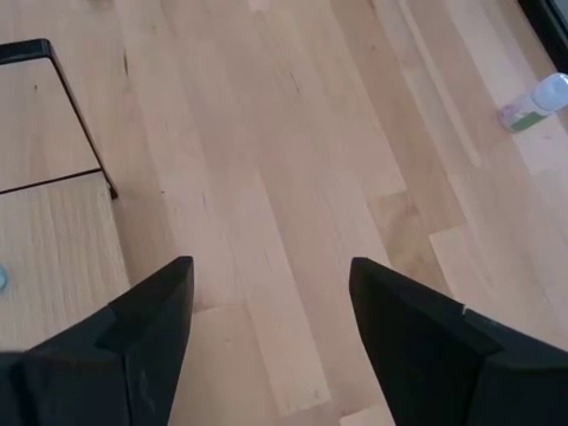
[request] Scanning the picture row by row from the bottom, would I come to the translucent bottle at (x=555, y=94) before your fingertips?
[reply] No.
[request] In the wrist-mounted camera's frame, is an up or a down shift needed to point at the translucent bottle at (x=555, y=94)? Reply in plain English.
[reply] Up, as the camera sees it.
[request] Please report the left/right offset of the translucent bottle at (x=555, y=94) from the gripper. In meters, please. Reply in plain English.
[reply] For the translucent bottle at (x=555, y=94): 0.298 m right.
